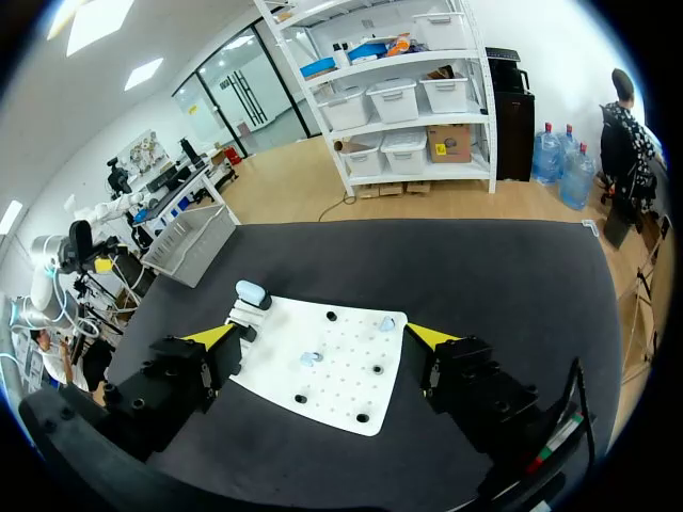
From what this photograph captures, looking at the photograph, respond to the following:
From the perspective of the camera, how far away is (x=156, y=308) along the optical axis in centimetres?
50.0

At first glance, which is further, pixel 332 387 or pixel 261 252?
pixel 261 252

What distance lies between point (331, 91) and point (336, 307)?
191.3cm

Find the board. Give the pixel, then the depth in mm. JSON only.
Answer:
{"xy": [342, 396], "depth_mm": 222}

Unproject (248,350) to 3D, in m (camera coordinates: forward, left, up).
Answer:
(0.309, 0.124, -0.157)

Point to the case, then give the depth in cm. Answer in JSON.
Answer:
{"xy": [251, 293], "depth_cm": 32.3}

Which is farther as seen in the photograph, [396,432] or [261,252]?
[261,252]

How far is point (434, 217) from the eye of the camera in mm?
1369

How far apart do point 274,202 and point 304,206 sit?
47.1 centimetres

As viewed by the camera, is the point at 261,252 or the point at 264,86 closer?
the point at 261,252

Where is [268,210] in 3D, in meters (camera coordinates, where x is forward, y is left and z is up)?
(2.264, 0.620, 0.399)

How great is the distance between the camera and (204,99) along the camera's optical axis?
3.259m

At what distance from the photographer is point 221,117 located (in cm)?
358.2

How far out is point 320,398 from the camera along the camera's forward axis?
0.746ft

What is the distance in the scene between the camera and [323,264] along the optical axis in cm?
38.8

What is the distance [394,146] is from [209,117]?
4.181m

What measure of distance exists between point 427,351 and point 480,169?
170.2 centimetres

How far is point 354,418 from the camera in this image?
0.648 feet

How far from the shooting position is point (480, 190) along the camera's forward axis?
1.352 meters
